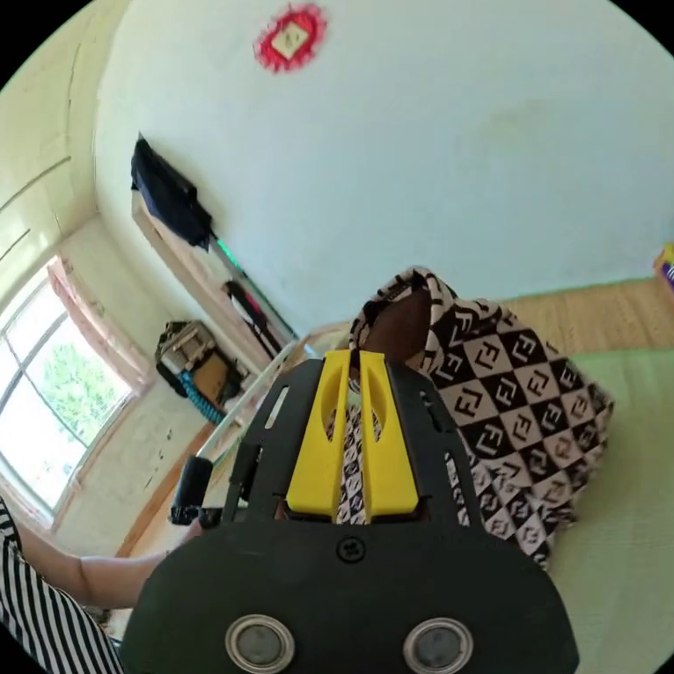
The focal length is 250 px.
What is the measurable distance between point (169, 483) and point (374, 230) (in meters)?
2.970

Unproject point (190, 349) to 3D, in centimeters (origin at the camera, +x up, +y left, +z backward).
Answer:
(-8.5, 122.4, -186.8)

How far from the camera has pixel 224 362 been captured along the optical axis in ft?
7.058

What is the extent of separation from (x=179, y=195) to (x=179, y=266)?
90.6 centimetres

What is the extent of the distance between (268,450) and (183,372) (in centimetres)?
221.5

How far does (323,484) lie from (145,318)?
9.717ft

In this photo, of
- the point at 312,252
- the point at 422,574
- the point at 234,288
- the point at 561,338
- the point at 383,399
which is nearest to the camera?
the point at 422,574

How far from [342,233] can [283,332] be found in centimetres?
67.0

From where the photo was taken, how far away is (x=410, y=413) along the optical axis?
3.20 inches

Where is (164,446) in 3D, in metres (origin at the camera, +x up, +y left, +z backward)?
(-1.118, 1.870, -2.124)

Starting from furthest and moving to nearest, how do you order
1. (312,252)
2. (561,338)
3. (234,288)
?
(234,288) > (312,252) > (561,338)

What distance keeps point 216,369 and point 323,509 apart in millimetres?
2306

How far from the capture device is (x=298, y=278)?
95.9 centimetres

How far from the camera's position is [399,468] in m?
0.064

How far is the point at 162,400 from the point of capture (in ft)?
7.257

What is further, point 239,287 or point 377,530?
point 239,287

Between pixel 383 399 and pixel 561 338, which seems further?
pixel 561 338

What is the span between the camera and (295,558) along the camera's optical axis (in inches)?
1.52

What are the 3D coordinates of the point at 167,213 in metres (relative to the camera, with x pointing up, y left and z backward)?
(0.549, 0.738, -0.871)

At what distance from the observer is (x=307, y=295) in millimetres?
999

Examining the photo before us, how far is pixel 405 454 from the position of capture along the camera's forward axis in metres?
0.068

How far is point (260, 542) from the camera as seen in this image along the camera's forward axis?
0.042 metres

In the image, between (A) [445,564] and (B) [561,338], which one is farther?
(B) [561,338]
